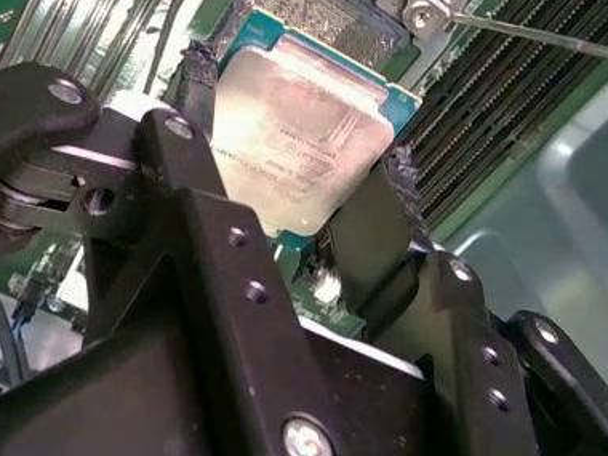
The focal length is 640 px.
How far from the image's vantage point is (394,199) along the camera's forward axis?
0.461 feet

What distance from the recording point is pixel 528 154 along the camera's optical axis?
22.6cm

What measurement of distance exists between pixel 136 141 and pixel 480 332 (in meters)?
0.07

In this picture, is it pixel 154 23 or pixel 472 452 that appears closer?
pixel 472 452

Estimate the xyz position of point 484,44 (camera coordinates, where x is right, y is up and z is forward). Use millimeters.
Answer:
(54, 56, 196)

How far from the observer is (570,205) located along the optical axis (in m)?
0.21

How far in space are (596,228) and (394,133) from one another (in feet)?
0.27

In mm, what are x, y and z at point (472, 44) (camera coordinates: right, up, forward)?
(52, 57, 199)

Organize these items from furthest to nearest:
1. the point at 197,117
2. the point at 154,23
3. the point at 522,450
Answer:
the point at 154,23 > the point at 197,117 > the point at 522,450

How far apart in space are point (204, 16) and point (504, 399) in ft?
0.46

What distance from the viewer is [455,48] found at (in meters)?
0.20

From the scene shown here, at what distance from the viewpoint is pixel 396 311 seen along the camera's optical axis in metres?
0.12

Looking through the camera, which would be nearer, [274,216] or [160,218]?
[160,218]

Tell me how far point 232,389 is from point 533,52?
6.68 inches

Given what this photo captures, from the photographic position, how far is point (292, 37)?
0.14m

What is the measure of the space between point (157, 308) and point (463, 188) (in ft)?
0.55

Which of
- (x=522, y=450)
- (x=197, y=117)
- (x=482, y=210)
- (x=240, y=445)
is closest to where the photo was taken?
(x=240, y=445)

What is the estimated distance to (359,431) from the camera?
7.9 cm

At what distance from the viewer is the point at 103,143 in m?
0.10

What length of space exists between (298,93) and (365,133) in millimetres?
19

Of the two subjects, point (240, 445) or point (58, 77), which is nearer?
point (240, 445)

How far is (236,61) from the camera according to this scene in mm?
133

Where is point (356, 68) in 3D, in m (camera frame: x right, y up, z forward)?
(0.011, 0.036, 0.142)
